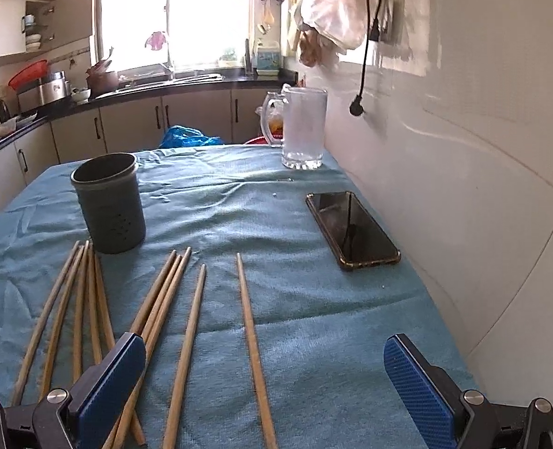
Estimate the distance between the camera and the surface at x=313, y=205. [centimeters] Round it. Say it as you would aloud.
forty-one centimetres
Please report the distance between the lens and the surface at x=254, y=166. [centimeters] Round it. Say it as you would aloud.
fifty-four centimetres
Please identify which of the surface at x=356, y=240 and the surface at x=307, y=115 is nearest the camera.
the surface at x=356, y=240
Which is at a greater distance from the camera, the surface at x=441, y=175 or the surface at x=97, y=335?
the surface at x=441, y=175
depth of the surface at x=249, y=274
[centimeters] Round it. Say it as you would aloud.
twenty-nine centimetres
Give the 3D distance separating the surface at x=356, y=240 and the surface at x=307, y=115. [centimeters] Round it. Say it as you would aloud.
twenty-six centimetres
dist the surface at x=441, y=175 to the surface at x=249, y=274? [centimeters] Round it. Say it as you would aloud.
thirty-six centimetres
